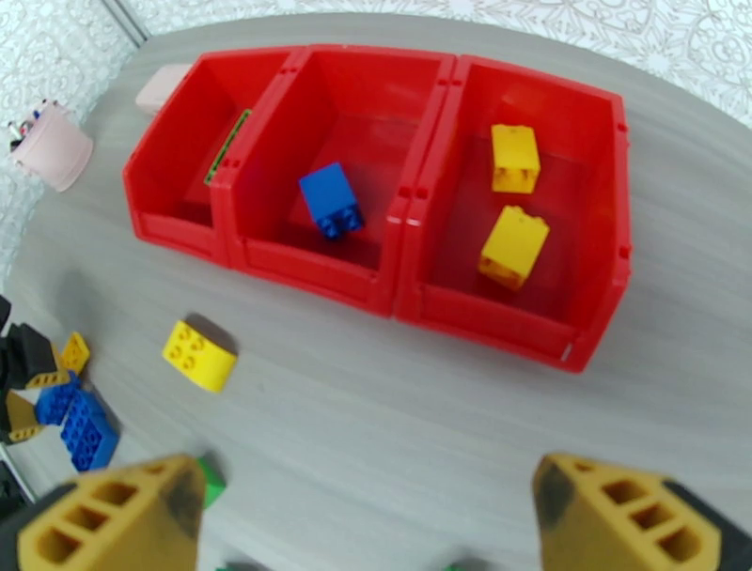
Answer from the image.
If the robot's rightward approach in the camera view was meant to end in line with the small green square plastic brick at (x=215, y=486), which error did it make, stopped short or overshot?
overshot
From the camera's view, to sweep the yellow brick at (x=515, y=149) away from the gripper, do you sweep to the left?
no
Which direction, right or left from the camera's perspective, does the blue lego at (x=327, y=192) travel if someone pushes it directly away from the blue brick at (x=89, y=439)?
right
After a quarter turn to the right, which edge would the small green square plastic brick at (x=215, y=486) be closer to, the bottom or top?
top
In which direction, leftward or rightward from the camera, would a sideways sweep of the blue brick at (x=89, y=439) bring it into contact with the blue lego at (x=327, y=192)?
rightward
